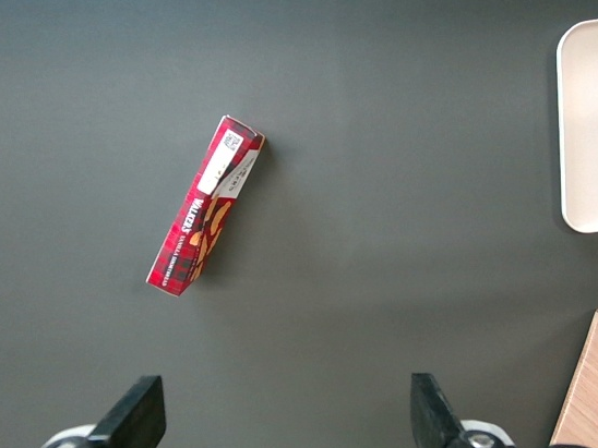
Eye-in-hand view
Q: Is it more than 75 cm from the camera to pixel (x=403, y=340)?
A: no
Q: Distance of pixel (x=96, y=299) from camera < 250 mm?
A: no
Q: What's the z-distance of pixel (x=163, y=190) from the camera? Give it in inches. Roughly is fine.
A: About 22 in.
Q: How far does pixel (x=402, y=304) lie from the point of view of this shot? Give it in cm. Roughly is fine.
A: Depth: 58 cm.
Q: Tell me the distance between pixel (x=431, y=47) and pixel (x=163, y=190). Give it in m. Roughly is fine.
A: roughly 0.39 m
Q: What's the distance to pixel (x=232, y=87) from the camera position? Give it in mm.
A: Roughly 548 mm.
